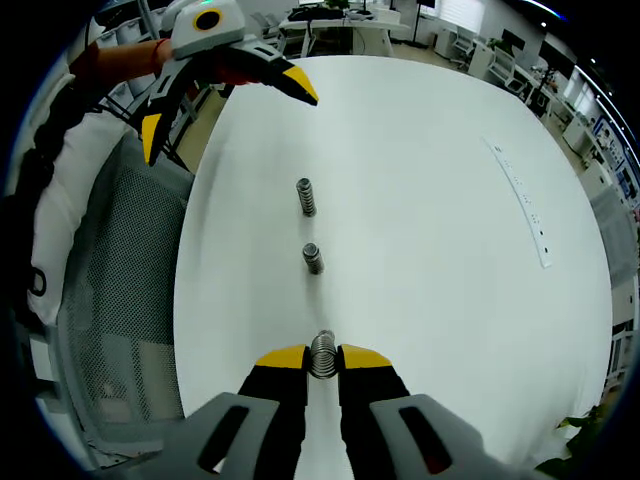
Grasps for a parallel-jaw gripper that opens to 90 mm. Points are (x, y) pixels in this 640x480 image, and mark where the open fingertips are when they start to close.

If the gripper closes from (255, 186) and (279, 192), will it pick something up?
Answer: No

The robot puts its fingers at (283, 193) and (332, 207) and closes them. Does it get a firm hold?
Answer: Yes

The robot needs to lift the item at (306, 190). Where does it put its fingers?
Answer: [[300, 211], [313, 188]]

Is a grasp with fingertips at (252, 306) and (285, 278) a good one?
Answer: No

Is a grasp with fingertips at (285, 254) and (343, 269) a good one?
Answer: Yes

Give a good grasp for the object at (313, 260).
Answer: [[296, 267], [331, 255]]

